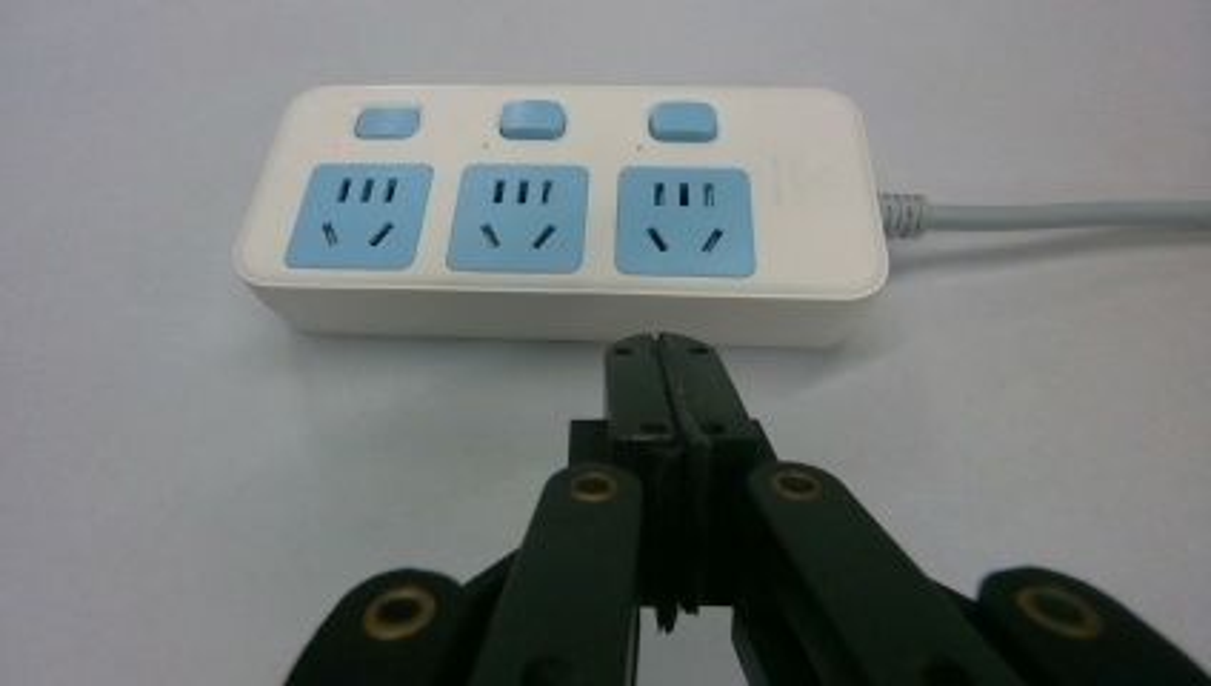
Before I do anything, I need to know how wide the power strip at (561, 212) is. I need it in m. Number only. 0.073
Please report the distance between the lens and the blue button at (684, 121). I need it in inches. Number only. 6.6
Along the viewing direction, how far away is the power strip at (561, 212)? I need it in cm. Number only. 16.0
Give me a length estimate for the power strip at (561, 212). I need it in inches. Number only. 6.4
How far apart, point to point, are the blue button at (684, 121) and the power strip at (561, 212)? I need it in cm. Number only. 4.3
